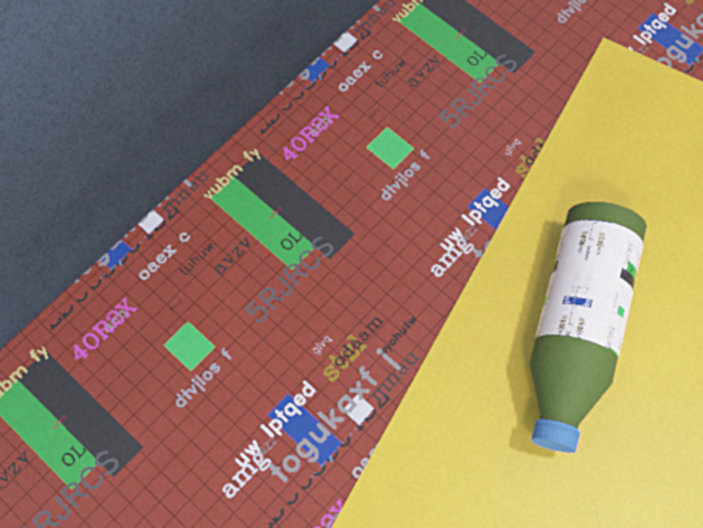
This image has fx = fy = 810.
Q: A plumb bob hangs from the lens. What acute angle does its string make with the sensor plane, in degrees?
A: 69 deg
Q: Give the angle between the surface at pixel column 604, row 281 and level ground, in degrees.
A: 8 deg
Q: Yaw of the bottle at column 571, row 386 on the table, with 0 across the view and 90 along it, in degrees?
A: 73 deg
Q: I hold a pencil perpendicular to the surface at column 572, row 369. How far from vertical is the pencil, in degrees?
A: 26 deg
